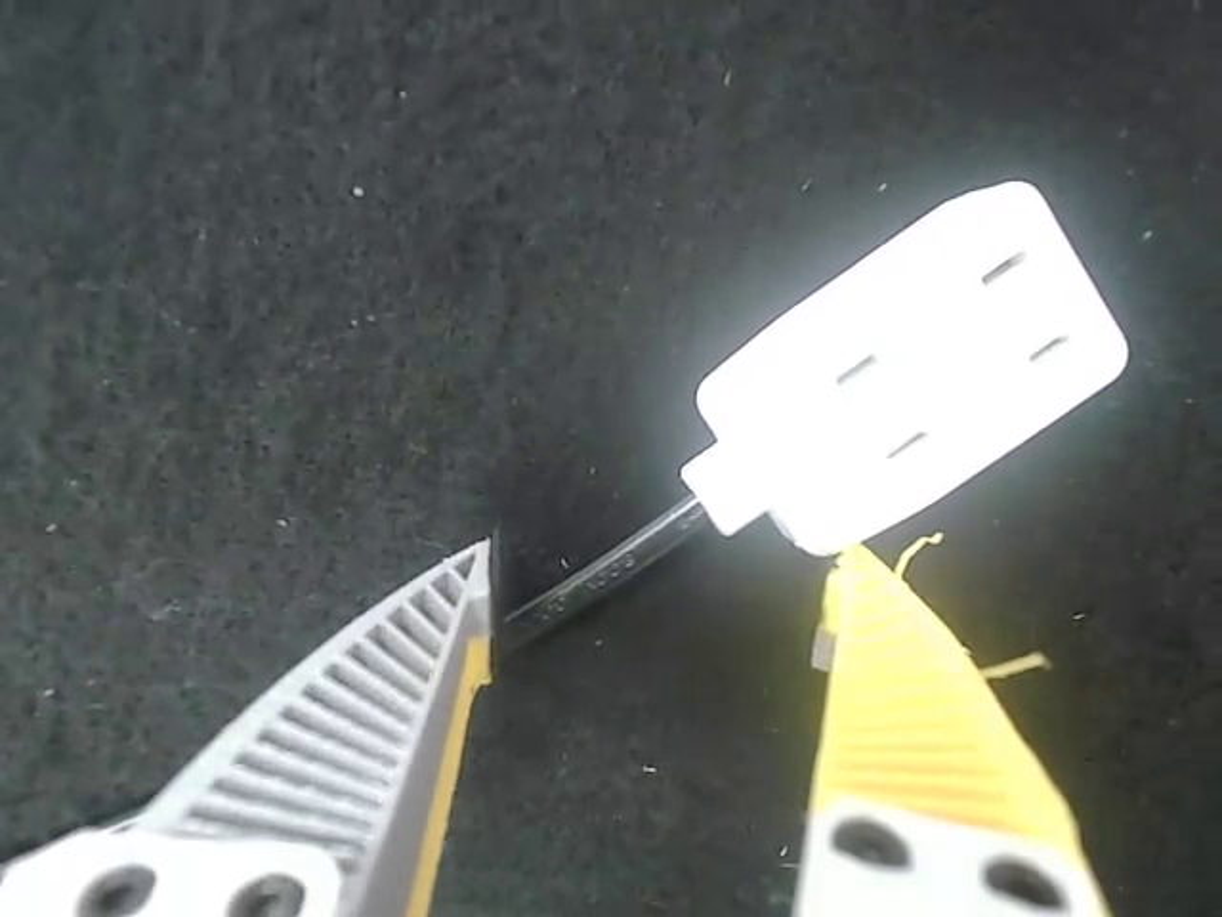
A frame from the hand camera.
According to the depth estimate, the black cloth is 12 cm from the camera.
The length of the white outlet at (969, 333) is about 5 cm.
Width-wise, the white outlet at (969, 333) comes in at 3 cm.
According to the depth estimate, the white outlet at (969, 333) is 11 cm from the camera.
